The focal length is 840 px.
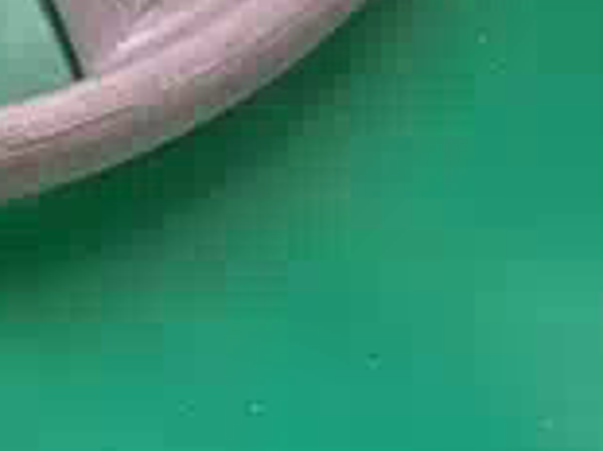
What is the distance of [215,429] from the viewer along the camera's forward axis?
0.193 metres

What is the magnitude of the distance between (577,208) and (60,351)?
0.445 feet

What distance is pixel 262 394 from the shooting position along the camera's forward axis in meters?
0.197

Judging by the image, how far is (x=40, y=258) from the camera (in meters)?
0.184

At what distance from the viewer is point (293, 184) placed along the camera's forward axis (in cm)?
20.3

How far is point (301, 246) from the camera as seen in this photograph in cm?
20.2

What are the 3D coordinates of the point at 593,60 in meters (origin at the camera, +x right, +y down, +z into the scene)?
(0.078, -0.045, 0.230)

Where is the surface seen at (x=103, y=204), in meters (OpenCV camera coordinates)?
(-0.045, -0.005, 0.189)

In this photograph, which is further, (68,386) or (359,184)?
(359,184)

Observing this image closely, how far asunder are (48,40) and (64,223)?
0.041m

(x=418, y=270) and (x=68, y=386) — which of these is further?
(x=418, y=270)

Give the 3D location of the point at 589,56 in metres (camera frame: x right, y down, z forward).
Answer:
(0.077, -0.046, 0.229)

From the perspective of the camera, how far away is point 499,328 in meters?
0.216

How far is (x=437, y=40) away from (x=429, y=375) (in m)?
0.084

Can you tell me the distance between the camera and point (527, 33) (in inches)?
8.84

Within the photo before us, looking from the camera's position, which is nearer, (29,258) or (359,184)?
(29,258)

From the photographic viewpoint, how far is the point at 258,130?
201mm

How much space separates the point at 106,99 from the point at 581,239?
0.137 meters

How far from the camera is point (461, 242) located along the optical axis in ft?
0.704

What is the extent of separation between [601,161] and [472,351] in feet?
0.206
